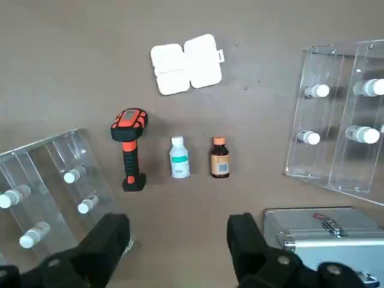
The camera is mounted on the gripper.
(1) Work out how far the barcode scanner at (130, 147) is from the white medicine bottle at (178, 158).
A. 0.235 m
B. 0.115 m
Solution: B
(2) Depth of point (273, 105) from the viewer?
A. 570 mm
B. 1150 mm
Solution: A
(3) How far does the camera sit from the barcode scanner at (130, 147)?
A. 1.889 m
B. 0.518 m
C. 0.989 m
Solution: B
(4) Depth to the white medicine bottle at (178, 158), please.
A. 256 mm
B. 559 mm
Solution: B
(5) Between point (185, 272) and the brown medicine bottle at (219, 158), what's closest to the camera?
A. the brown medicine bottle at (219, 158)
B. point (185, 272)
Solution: A
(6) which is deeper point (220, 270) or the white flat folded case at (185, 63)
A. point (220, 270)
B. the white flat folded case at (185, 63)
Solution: A
